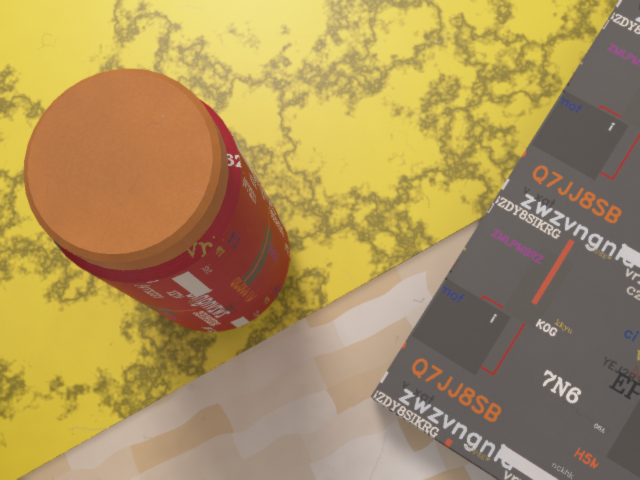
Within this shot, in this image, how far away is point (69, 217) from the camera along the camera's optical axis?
0.929 feet

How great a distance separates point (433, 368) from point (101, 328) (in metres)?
0.137

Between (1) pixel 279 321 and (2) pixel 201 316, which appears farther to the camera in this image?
(1) pixel 279 321

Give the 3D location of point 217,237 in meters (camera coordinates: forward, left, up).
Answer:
(0.298, 0.030, 0.001)

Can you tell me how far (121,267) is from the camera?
0.288 metres

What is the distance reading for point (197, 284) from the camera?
318 mm

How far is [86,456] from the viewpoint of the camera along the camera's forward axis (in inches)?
16.05

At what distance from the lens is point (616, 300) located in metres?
0.378

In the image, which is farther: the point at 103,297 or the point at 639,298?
the point at 103,297

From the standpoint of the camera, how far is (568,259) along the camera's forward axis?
38.3 centimetres

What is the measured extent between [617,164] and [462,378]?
3.97 inches

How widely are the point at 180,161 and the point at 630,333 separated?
18.6 cm

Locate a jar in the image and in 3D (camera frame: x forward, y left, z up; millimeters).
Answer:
(156, 199), at (282, 45, 11)

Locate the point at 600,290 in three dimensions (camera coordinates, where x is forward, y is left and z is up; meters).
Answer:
(0.379, -0.104, -0.019)

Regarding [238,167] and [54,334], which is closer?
[238,167]

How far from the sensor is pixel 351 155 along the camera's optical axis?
1.385 ft

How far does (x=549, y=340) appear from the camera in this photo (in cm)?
37.7

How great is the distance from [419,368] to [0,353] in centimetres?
17.2
